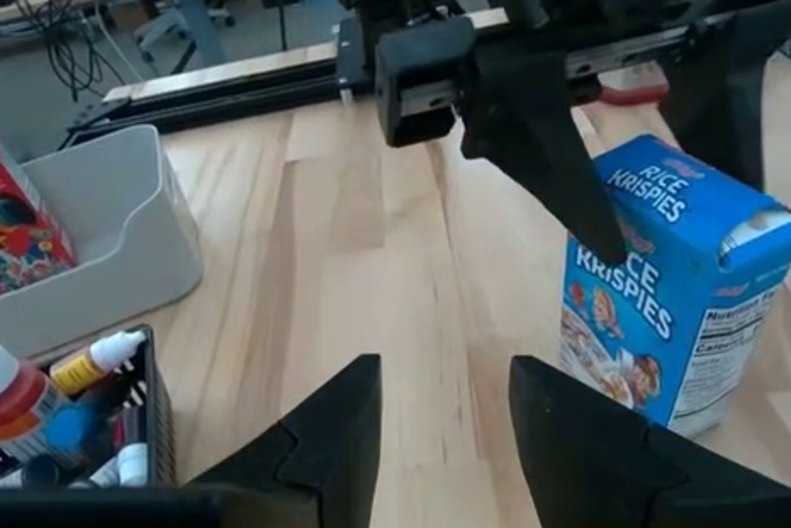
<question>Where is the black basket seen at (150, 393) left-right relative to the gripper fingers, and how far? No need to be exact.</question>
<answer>Roughly 5 inches left for the black basket.</answer>
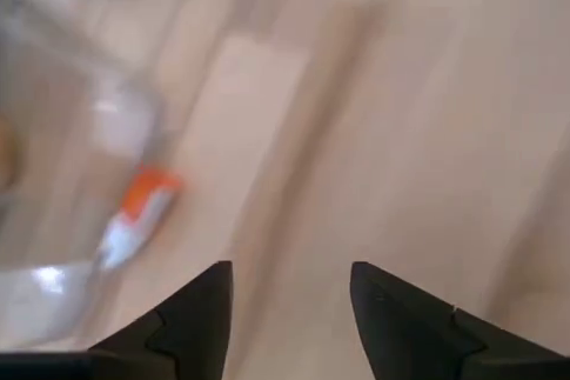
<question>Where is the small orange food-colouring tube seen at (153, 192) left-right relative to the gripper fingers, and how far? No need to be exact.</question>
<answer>Roughly 2 inches left for the small orange food-colouring tube seen at (153, 192).</answer>
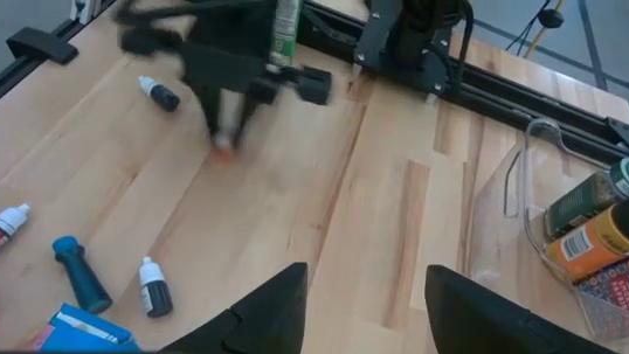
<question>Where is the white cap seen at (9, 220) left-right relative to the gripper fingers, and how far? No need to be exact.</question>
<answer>Roughly 10 inches left for the white cap seen at (9, 220).</answer>
